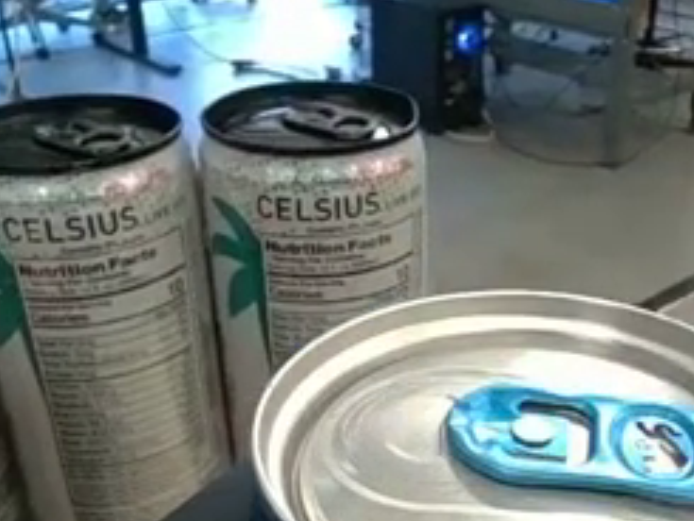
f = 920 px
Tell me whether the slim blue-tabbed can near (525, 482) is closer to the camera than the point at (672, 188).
Yes

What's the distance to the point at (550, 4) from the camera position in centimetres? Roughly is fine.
339 centimeters

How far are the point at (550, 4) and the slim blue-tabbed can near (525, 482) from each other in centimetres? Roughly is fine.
352 centimeters

